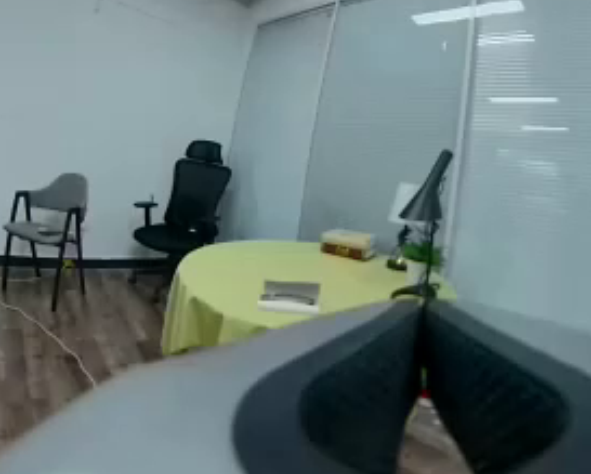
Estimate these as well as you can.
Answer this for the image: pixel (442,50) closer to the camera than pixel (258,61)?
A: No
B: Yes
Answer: B: Yes
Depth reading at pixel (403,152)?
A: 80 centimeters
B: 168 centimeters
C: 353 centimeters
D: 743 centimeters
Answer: B: 168 centimeters
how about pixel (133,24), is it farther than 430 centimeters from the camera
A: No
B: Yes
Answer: A: No
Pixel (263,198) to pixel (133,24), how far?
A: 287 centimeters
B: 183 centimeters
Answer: B: 183 centimeters
